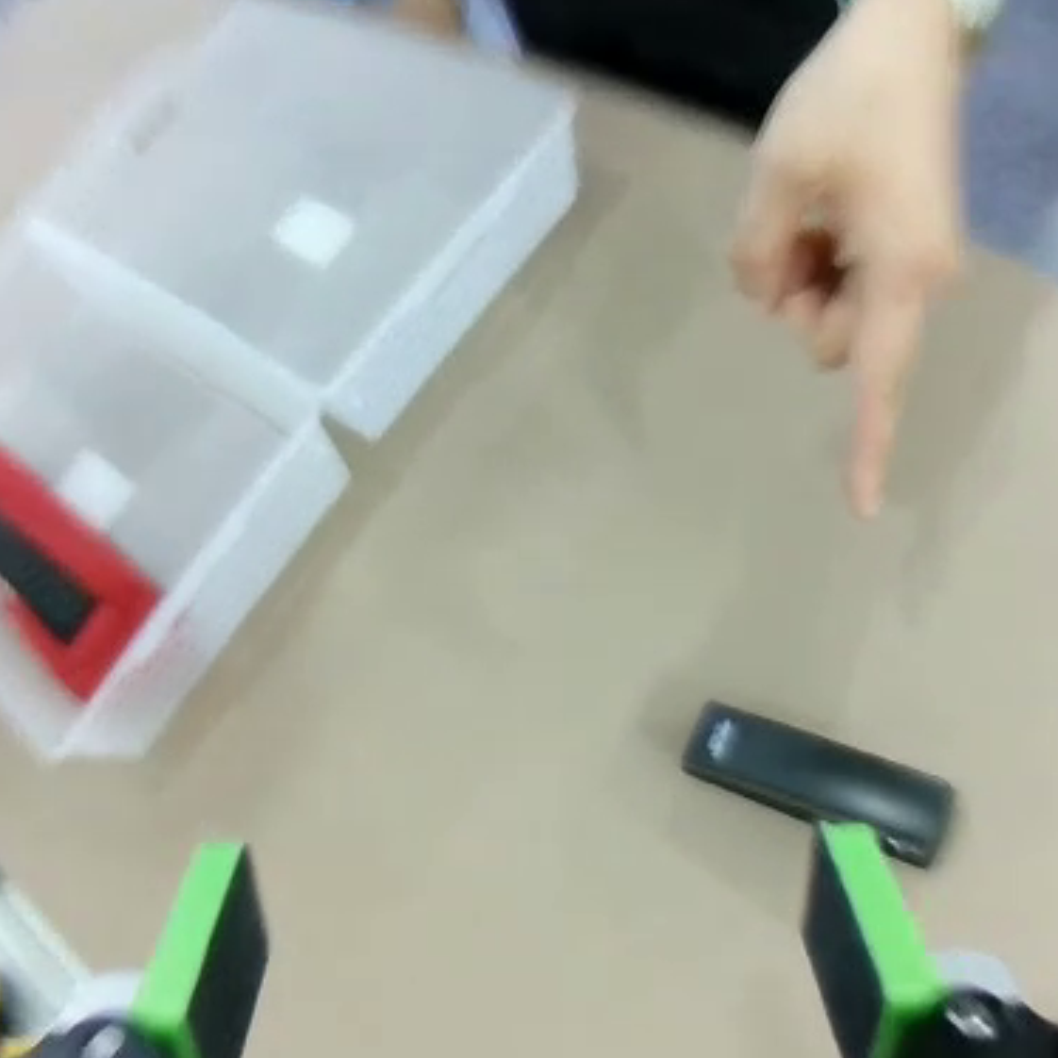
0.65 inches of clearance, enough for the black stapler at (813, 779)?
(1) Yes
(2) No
(2) No

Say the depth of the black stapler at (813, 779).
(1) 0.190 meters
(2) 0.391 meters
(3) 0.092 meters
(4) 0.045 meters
(2) 0.391 meters

